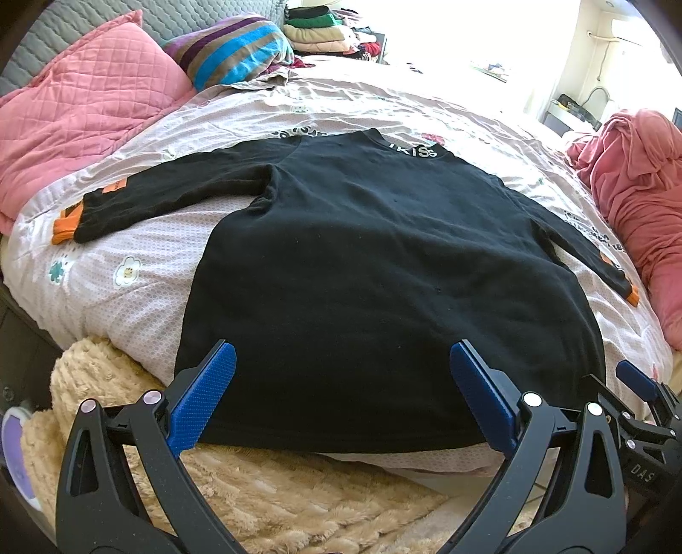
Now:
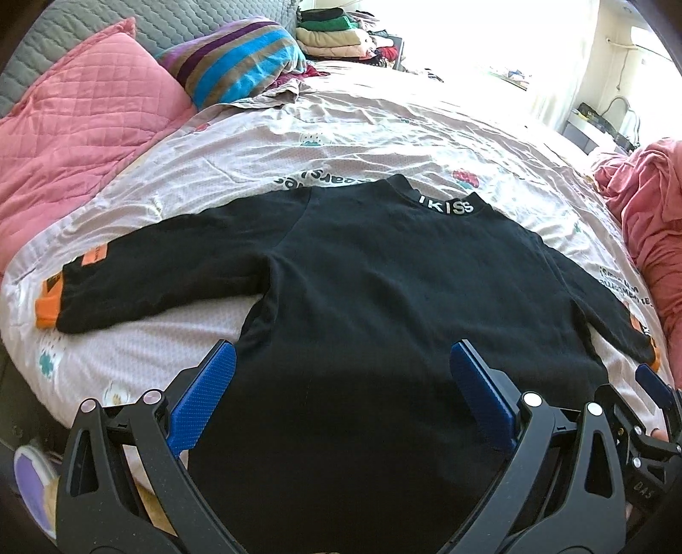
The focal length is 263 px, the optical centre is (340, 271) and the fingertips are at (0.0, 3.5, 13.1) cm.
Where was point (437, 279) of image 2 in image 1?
[405, 192]
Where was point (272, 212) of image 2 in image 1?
[271, 148]
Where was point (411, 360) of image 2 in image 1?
[383, 225]
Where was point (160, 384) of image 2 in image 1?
[172, 252]
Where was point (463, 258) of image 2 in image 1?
[427, 183]
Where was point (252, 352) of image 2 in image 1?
[256, 214]
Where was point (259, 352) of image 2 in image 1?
[261, 215]
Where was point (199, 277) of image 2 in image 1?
[213, 182]
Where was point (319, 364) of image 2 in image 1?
[309, 219]
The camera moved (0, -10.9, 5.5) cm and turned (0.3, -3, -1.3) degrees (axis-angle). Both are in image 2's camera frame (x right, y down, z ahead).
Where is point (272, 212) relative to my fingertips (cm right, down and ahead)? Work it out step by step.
In image 1: (271, 148)
Lens distortion: too large to triangulate
Depth by eye ≈ 29.0 cm
Right of the camera ≈ -7.8 cm
Down from the camera ≈ -6.9 cm
From the fingertips = (right, down, depth) − fingertips = (-7.8, -6.9, 29.0) − (0.0, 3.5, 13.1) = (-7.8, -10.4, 15.9) cm
Would the fingertips close on that exact spot? no
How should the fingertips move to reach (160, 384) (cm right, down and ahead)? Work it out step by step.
In image 1: (172, 252)
Lens distortion: too large to triangulate
Depth by eye ≈ 15.7 cm
Right of the camera ≈ -14.2 cm
Down from the camera ≈ 8.9 cm
From the fingertips = (right, down, depth) − fingertips = (-14.2, 8.9, 15.7) − (0.0, 3.5, 13.1) = (-14.2, 5.4, 2.6) cm
Would the fingertips close on that exact spot? no
